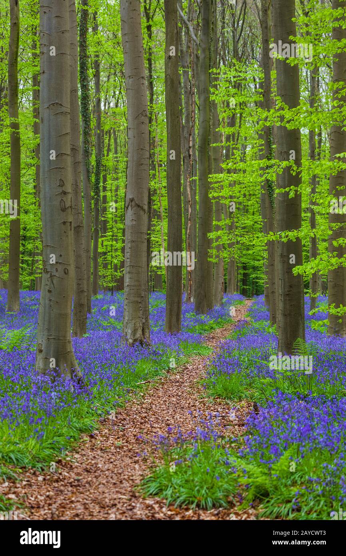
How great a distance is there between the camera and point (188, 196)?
1864 centimetres

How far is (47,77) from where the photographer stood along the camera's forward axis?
5.89 m

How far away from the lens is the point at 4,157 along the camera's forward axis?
61.6 feet

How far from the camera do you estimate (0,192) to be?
1970 cm

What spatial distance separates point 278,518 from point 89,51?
18.3 meters

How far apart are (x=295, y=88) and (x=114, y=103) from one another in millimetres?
30597

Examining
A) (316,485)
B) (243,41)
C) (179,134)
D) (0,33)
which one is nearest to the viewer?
(316,485)

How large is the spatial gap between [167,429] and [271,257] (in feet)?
33.5

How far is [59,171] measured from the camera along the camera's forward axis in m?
5.90

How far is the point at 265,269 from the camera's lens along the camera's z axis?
78.8 ft

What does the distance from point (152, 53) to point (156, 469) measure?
18.1m

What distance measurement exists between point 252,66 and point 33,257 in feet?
68.4

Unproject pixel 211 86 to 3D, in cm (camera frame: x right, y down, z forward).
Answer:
(169, -849, 1789)

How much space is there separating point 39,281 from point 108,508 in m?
27.4

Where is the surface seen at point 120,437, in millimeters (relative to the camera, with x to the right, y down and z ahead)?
(-694, 2107, 5320)

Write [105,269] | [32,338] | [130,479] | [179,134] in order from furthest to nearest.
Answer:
1. [105,269]
2. [179,134]
3. [32,338]
4. [130,479]

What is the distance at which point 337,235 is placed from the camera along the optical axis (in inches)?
407

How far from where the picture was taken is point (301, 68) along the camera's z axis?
73.4ft

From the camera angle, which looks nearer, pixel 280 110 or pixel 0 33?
pixel 280 110

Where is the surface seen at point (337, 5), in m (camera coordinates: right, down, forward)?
(3.85, -6.39, 9.45)

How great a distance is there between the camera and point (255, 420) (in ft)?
15.1

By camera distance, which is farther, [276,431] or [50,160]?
[50,160]

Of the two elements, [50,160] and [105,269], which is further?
[105,269]
